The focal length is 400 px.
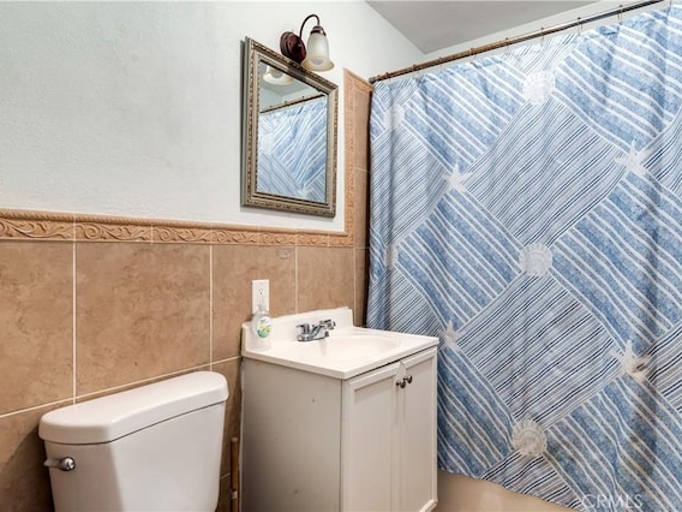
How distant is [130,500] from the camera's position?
90 cm

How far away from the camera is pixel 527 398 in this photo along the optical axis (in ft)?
5.07

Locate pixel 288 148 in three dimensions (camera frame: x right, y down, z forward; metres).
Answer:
(-0.21, -0.43, 1.61)

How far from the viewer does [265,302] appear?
148 cm

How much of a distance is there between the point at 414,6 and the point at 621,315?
5.76 feet

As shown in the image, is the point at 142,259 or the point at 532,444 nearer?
the point at 142,259

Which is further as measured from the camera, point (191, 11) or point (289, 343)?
point (289, 343)

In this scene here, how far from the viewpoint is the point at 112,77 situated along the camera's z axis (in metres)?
1.08

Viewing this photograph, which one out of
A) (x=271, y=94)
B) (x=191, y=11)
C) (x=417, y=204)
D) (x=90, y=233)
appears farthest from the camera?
(x=417, y=204)

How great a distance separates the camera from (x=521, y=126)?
5.16 ft

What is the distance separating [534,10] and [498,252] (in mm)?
1426

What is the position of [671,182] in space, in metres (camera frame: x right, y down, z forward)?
(1.08, -0.24, 1.28)

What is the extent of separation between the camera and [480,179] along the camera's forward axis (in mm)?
1669

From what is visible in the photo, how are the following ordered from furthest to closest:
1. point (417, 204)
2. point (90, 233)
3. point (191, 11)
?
point (417, 204) > point (191, 11) > point (90, 233)

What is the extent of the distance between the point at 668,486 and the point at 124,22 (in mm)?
2150

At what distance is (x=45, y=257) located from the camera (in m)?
0.96

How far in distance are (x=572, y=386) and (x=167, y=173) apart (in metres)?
1.58

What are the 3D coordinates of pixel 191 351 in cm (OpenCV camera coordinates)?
(-47, 30, 126)

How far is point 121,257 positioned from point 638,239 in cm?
162

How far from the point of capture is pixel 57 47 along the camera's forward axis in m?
0.99

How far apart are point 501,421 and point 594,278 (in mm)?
672

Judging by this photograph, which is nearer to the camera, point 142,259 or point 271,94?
point 142,259

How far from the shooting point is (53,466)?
88 cm
